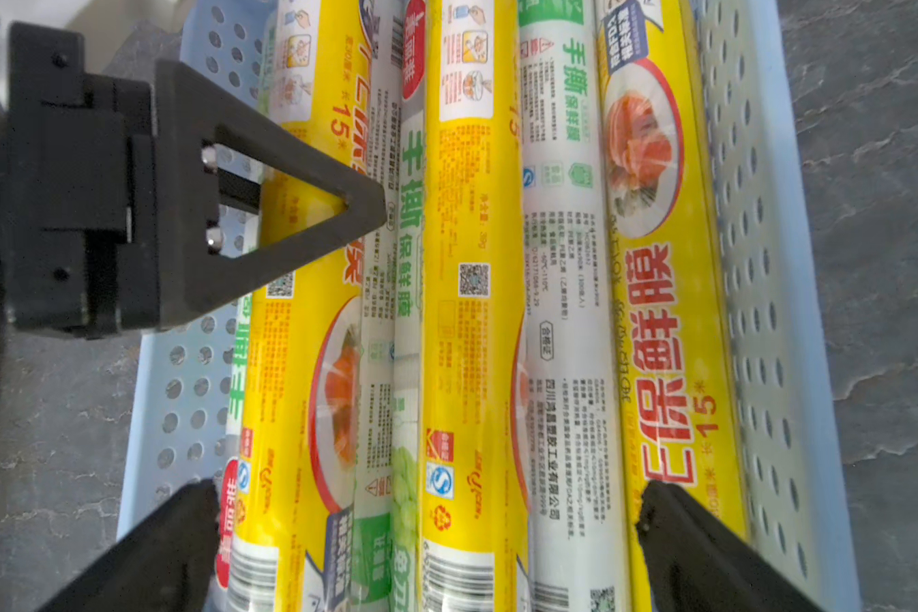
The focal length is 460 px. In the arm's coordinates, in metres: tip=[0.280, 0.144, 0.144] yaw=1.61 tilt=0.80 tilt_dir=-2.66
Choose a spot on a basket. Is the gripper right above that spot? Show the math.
Basket: at (783, 382)
Spot straight below the gripper: (496, 470)
Error right in the image ≈ 0.080 m
Error up in the image ≈ 0.026 m
Image right, in the arm's axes = (cos(yaw), sin(yaw)) = (cos(1.61), sin(1.61)) = (-0.039, 0.999)
Image up, in the arm's axes = (-sin(yaw), cos(yaw)) = (-0.999, -0.039)
Move = error right × image right + error up × image up = 0.080 × (-0.039, 0.999) + 0.026 × (-0.999, -0.039) = (-0.029, 0.079) m
Goal = tip + move = (0.280, 0.144) + (-0.029, 0.079) = (0.251, 0.223) m
Length of the move = √((-0.029)² + 0.079²) = 0.084 m
Lined up (within 0.02 m)? 0.084 ≥ 0.02, so no
